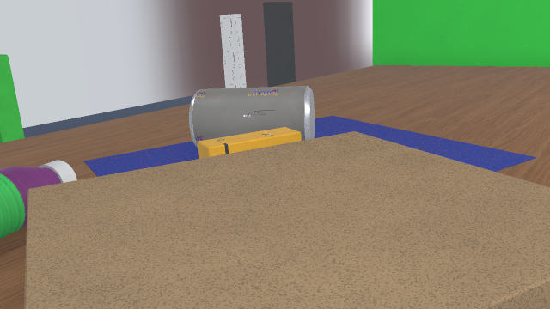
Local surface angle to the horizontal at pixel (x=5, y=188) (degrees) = 50
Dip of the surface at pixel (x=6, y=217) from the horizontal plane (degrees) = 82
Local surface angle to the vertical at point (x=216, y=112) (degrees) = 24
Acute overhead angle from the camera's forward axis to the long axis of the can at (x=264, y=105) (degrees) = 80
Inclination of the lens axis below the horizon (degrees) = 15
